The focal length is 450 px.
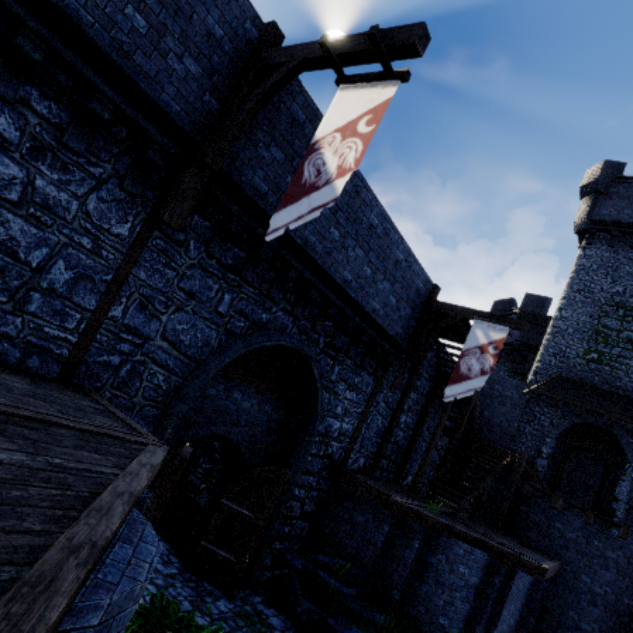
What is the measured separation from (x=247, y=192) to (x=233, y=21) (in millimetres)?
2685

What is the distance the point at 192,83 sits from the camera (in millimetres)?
7303

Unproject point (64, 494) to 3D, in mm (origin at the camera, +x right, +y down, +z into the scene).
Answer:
(-1882, 1333, 3318)

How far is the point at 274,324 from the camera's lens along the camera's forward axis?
35.4ft

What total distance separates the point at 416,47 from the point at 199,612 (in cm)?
1186

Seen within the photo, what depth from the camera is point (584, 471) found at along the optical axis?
24648 millimetres

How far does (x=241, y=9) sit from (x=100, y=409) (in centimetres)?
681

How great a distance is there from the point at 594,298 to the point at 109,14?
23.6m

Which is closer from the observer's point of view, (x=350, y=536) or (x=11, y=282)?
(x=11, y=282)

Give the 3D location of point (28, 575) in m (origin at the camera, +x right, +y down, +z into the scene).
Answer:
(-1.42, 1.28, 2.17)

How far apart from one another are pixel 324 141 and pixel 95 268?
4.13 metres

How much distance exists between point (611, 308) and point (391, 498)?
16312 millimetres

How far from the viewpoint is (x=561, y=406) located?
2130 centimetres

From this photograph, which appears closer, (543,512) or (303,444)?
(303,444)

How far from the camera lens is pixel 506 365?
28633 mm

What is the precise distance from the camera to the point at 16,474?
129 inches

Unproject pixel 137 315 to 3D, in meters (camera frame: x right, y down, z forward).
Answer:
(-3.19, 0.00, 8.05)

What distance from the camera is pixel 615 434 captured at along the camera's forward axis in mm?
19724

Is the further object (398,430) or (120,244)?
(398,430)

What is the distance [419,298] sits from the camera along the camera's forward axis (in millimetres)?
15155

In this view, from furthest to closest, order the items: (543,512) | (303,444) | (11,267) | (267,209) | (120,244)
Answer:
1. (543,512)
2. (303,444)
3. (267,209)
4. (120,244)
5. (11,267)

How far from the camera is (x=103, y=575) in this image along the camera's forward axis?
3.06m

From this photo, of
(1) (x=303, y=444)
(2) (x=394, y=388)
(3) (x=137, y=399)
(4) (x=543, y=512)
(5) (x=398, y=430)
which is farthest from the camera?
(4) (x=543, y=512)
